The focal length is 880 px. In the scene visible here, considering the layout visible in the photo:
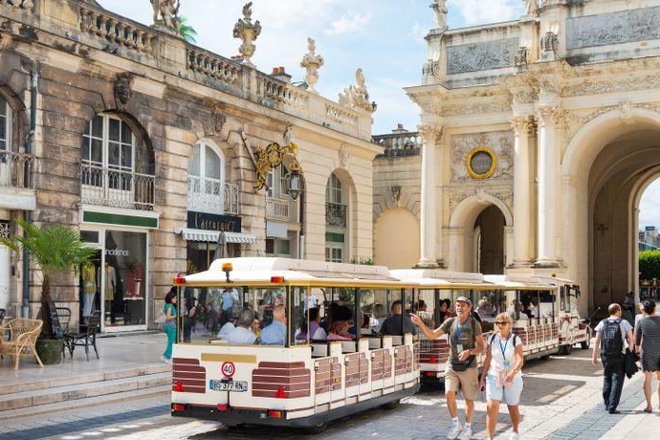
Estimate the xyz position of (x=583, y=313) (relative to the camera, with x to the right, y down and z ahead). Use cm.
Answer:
(970, 358, 3339)

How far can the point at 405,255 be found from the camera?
38.3 meters

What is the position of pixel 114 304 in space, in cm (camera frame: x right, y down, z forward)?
(-510, 200, 2108)

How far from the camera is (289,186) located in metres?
26.8

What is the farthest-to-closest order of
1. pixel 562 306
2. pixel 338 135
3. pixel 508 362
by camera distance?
pixel 338 135 > pixel 562 306 > pixel 508 362

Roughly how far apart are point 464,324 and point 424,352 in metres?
4.50

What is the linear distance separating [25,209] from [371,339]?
930 cm

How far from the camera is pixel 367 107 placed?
32.3 m

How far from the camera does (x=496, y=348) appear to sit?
32.4ft

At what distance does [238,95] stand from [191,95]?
2216mm

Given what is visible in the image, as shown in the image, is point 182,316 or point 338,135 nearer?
point 182,316

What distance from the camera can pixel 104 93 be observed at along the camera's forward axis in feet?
66.8

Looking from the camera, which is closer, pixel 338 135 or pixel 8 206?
pixel 8 206

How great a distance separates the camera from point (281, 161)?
26157 millimetres

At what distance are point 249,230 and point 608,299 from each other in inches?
897

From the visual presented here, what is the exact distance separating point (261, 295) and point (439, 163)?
25485mm

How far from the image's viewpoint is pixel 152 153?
21950 millimetres

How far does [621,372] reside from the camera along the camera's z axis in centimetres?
1224

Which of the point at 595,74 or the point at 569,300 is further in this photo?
the point at 595,74

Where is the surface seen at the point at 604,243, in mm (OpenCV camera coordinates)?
(13351, 1148, 42252)

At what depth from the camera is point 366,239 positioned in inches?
1265

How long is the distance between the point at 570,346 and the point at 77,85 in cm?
1368

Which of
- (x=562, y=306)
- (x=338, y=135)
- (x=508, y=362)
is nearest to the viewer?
(x=508, y=362)
